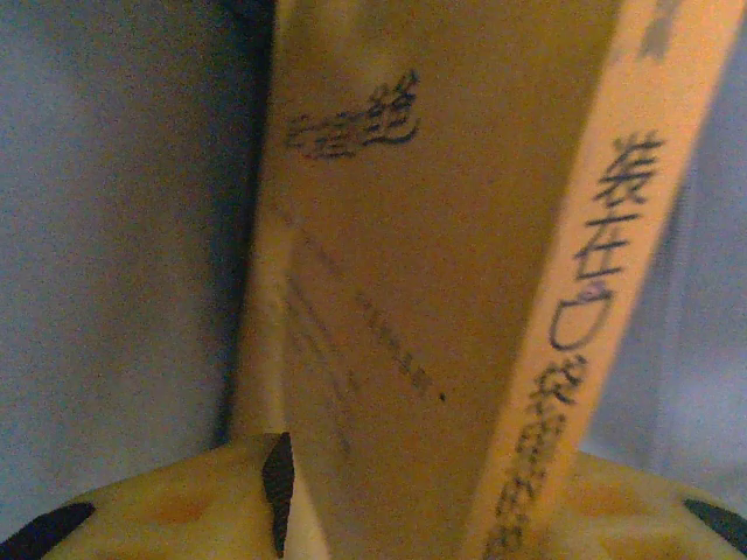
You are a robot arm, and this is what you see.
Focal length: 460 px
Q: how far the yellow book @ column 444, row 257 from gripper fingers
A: 54 millimeters.
